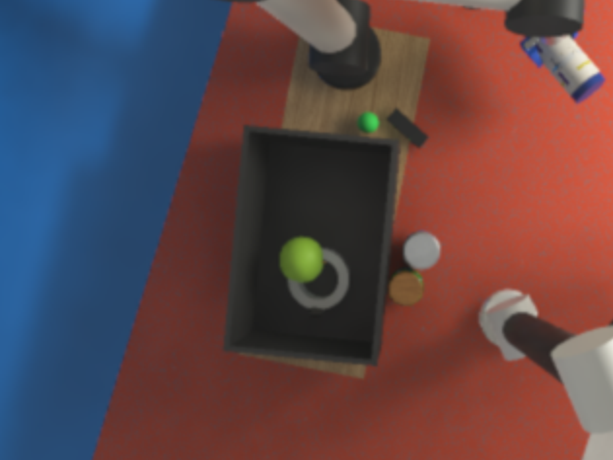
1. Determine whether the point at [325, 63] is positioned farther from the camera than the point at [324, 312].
no
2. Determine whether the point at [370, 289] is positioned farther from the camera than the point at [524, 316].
yes
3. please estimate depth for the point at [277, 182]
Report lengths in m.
1.34 meters
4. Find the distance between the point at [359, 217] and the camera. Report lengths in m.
1.32 meters
